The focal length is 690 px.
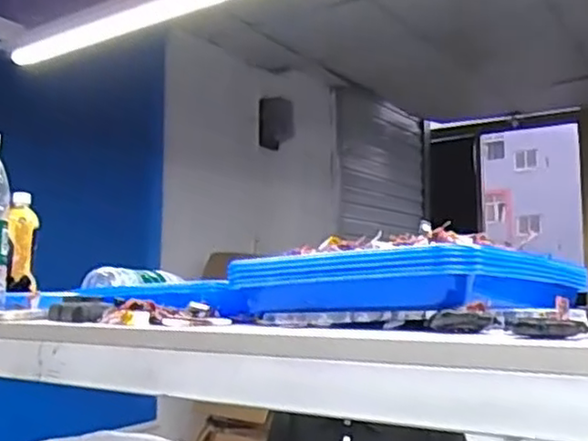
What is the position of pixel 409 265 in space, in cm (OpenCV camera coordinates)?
(8.8, 3.4, 52.8)

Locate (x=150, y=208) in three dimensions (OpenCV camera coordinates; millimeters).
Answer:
(-522, -45, 2505)

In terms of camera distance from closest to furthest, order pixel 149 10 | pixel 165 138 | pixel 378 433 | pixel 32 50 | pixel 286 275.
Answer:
pixel 286 275
pixel 378 433
pixel 32 50
pixel 149 10
pixel 165 138

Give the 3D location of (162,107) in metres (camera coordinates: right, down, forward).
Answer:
(-0.490, -0.420, 2.562)

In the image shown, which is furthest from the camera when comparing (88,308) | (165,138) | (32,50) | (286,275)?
(165,138)

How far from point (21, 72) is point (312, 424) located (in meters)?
1.157

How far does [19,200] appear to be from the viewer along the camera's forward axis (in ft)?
3.904

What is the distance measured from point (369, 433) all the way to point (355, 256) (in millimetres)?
822

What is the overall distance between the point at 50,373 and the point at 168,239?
195.3cm

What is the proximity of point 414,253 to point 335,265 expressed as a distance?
0.067m

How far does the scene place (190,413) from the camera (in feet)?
8.706

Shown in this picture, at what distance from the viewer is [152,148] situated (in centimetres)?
250.4

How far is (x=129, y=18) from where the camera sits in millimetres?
1651

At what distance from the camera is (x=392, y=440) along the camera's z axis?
4.113 ft

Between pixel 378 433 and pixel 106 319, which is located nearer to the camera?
pixel 106 319

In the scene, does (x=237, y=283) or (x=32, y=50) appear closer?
(x=237, y=283)

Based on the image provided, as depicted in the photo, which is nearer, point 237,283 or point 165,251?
point 237,283

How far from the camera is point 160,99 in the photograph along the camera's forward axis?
2551 millimetres

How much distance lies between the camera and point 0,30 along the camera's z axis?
149.3 centimetres

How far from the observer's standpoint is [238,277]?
61.8 centimetres

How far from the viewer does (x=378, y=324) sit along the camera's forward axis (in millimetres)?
565

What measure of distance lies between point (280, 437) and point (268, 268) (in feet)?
2.931

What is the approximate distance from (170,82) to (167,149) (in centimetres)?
25.5
